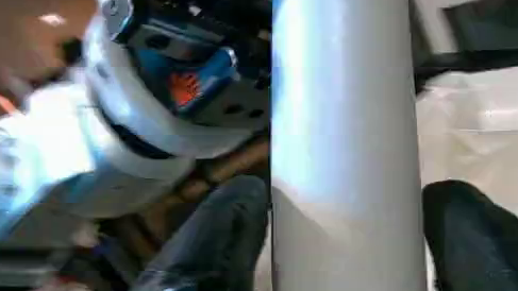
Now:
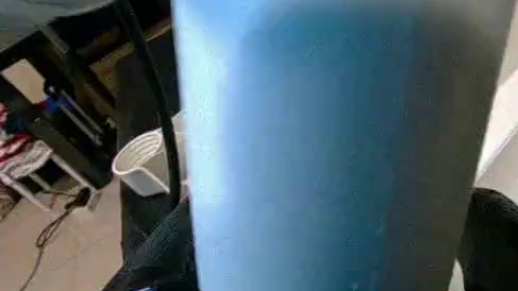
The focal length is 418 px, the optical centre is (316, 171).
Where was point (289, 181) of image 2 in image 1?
[308, 255]
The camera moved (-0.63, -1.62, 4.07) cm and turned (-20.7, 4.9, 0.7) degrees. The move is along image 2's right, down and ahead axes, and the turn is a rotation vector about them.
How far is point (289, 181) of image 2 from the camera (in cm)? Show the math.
In image 1: (308, 255)
Lens distortion: small
Corrected for the turn = (308, 255) rotated by (20.7, -4.9, -0.7) degrees = (272, 103)
Shift in y = 103 - 181 = -78 px
Pixels from centre = 103 - 171 = -68 px
Depth = (focal length × move down - pixels from centre × move ahead) / shift = (418 × (-1.62) - (-68) × 4.07) / (-78) = (-677.16 - (-276.76)) / (-78) = -400.4 / (-78) = 5.1 cm
